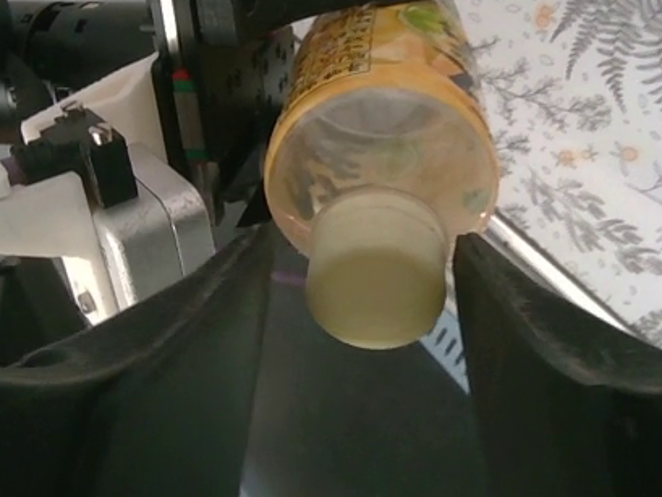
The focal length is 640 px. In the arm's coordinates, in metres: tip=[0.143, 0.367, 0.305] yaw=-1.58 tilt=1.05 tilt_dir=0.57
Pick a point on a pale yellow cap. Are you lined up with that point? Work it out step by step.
Pale yellow cap: at (373, 277)
Where the gripper would land, going straight down: (359, 241)
Offset right in the image ≈ 0.014 m
Offset up in the image ≈ -0.005 m
Image right, in the arm's axes = (cos(yaw), sin(yaw)) = (cos(-1.58), sin(-1.58)) = (-0.009, -1.000)
Image up, in the arm's axes = (-sin(yaw), cos(yaw)) = (1.000, -0.009)
Move = offset right × image right + offset up × image up = 0.014 × (-0.009, -1.000) + (-0.005) × (1.000, -0.009) = (-0.005, -0.014) m
Target = tip + move = (0.143, 0.367) + (-0.005, -0.014) = (0.138, 0.353) m
Distance to move = √((-0.005)² + (-0.014)²) = 0.015 m
Lined up (within 0.02 m)? 0.015 < 0.02, so yes
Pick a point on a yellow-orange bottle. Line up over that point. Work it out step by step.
Yellow-orange bottle: at (381, 83)
Where the gripper would land, going straight down: (359, 241)
Offset right in the image ≈ 0.002 m
Offset up in the image ≈ 0.037 m
Image right, in the arm's axes = (cos(yaw), sin(yaw)) = (cos(-1.58), sin(-1.58)) = (-0.009, -1.000)
Image up, in the arm's axes = (-sin(yaw), cos(yaw)) = (1.000, -0.009)
Move = offset right × image right + offset up × image up = 0.002 × (-0.009, -1.000) + 0.037 × (1.000, -0.009) = (0.037, -0.002) m
Target = tip + move = (0.143, 0.367) + (0.037, -0.002) = (0.180, 0.365) m
Distance to move = √(0.037² + (-0.002)²) = 0.037 m
Already lined up (within 0.02 m)? 0.037 ≥ 0.02, so no
